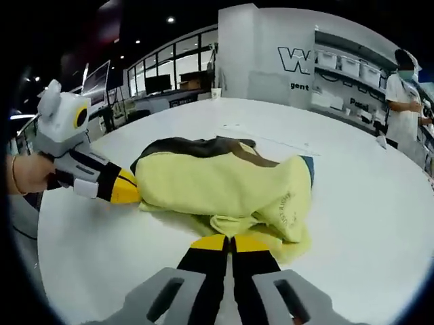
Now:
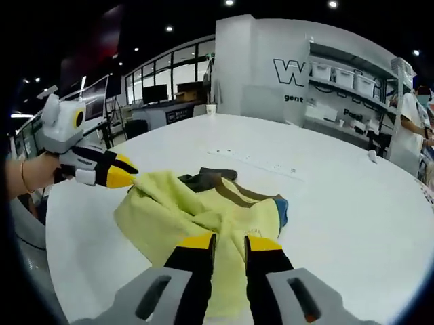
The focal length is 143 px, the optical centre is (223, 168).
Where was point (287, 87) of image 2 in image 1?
[293, 74]
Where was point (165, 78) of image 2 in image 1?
[168, 68]
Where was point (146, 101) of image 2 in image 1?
[149, 91]
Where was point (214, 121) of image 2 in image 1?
[220, 103]
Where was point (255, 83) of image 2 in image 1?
[260, 71]
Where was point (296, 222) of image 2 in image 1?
[319, 194]
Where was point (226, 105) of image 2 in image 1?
[230, 93]
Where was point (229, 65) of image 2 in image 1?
[233, 53]
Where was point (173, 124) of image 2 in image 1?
[177, 107]
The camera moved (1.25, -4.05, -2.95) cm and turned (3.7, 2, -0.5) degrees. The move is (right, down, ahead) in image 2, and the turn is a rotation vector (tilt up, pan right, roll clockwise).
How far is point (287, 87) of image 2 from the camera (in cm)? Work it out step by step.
Match in image 1: (293, 74)
Lens distortion: too large to triangulate
Depth ≈ 199.9 cm
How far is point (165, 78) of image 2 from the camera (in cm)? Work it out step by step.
Match in image 1: (168, 68)
Lens distortion: too large to triangulate
Depth ≈ 359.5 cm
